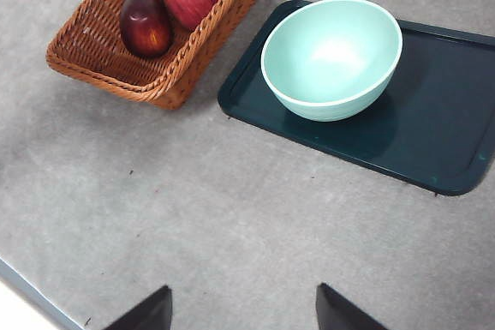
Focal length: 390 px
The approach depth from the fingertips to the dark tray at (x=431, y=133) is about 23.4 cm.
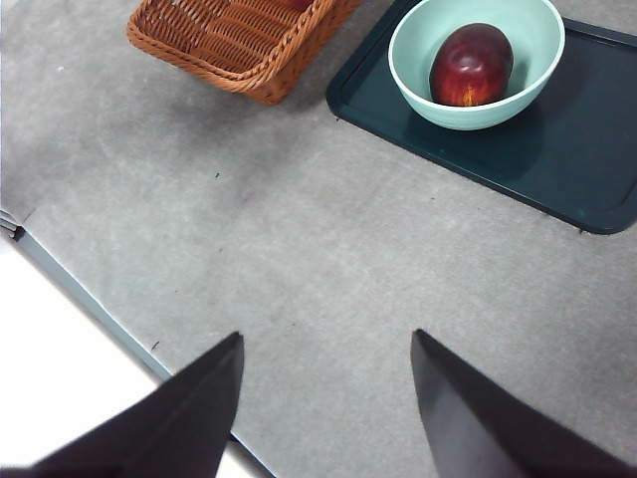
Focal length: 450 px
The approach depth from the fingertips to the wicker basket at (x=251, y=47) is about 39.9 cm.
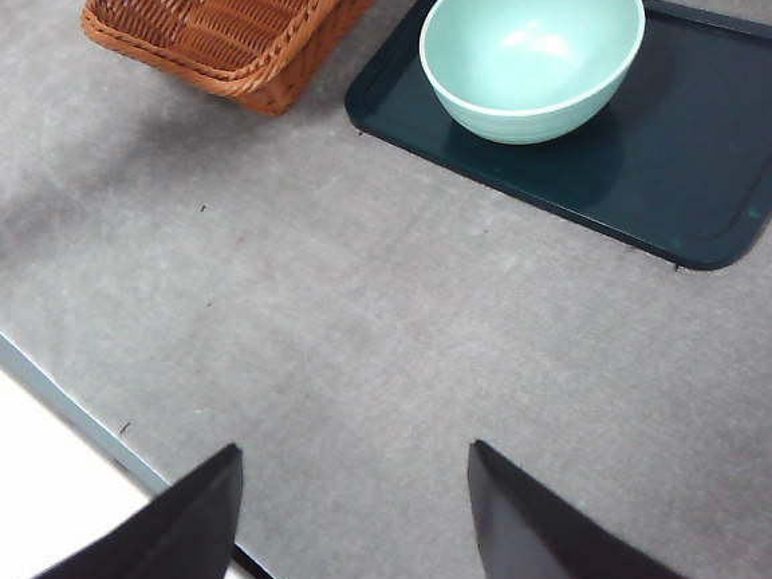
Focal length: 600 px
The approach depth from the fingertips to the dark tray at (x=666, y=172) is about 24.3 cm.
